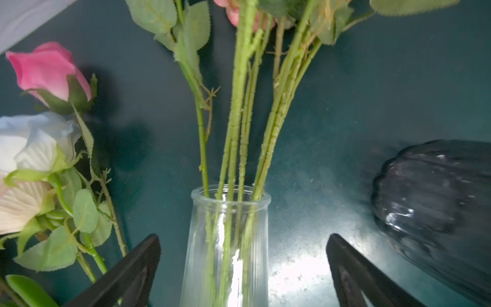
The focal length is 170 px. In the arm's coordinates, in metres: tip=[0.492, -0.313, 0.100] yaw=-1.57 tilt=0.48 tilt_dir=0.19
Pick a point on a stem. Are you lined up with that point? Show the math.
Stem: pixel (120, 237)
Going straight down, the gripper lands at: (251, 201)
Error right in the picture ≈ -0.145 m
Error up in the picture ≈ -0.039 m
Picture right, in the arm's axes = (cos(yaw), sin(yaw)) = (cos(-1.57), sin(-1.57)) = (0.001, -1.000)
Picture up, in the arm's axes = (-sin(yaw), cos(yaw)) = (1.000, 0.001)
Move = error right · picture right + error up · picture up = -0.145 · (0.001, -1.000) + (-0.039) · (1.000, 0.001) = (-0.039, 0.145) m
Goal = tip + move = (0.492, -0.313) + (-0.039, 0.145) = (0.453, -0.168) m
Distance to move = √((-0.039)² + 0.145²) = 0.150 m
Lined up (within 0.02 m)? 0.150 ≥ 0.02, so no
